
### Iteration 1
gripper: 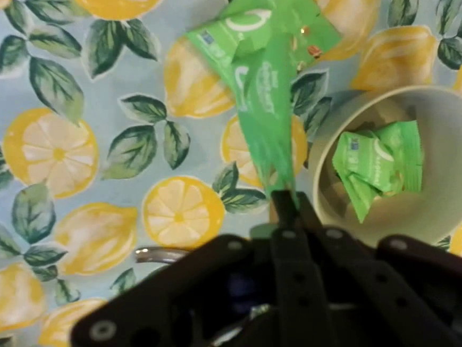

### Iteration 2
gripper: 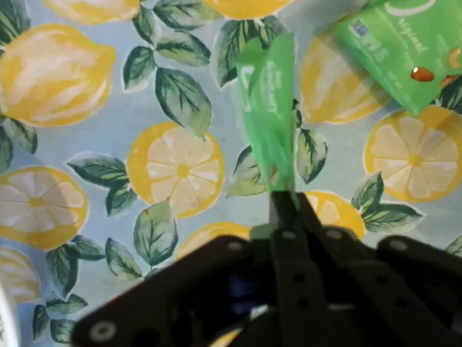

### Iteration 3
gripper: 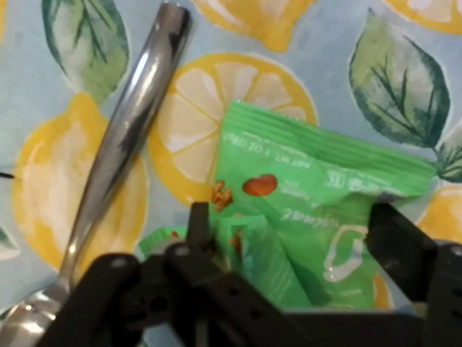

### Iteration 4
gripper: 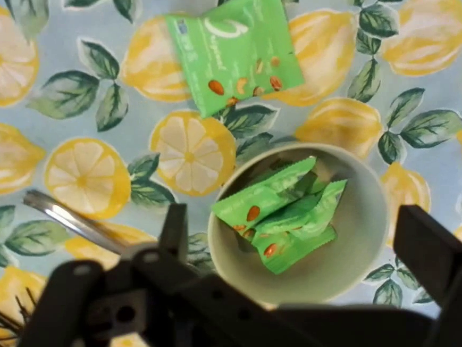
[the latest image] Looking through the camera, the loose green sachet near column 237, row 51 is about 12in away.
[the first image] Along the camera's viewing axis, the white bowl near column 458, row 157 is 13in out.
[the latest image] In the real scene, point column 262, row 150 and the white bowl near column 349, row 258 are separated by 5in, point to point.
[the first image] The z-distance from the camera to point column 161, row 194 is 14in.
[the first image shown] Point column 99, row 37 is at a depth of 11in.
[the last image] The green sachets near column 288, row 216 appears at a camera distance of 12in.
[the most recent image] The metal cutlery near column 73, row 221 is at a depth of 14in.
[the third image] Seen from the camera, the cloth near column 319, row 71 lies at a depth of 7in.
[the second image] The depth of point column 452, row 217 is 12in.
